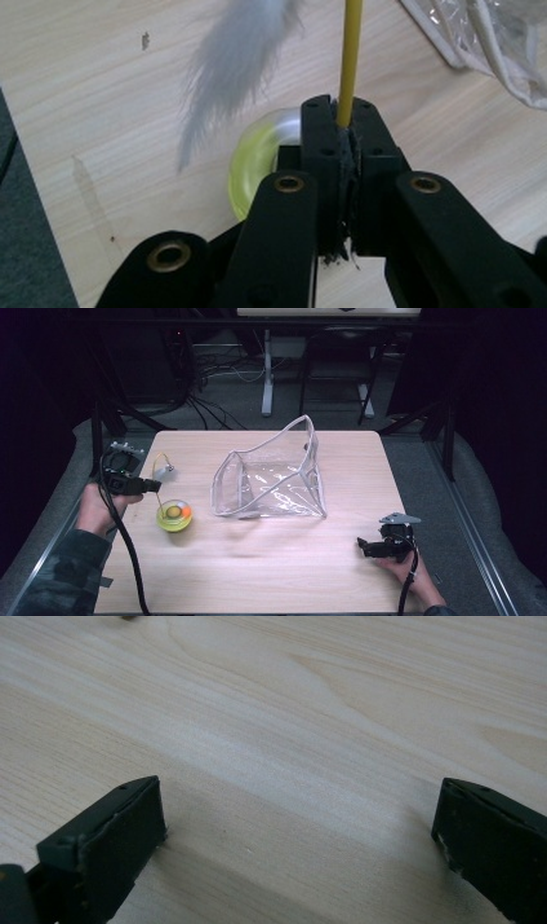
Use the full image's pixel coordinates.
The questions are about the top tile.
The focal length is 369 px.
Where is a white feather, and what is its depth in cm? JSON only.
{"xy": [236, 49], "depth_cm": 30.0}
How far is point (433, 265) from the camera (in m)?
0.058
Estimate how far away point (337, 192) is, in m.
0.086
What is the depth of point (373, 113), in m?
0.112
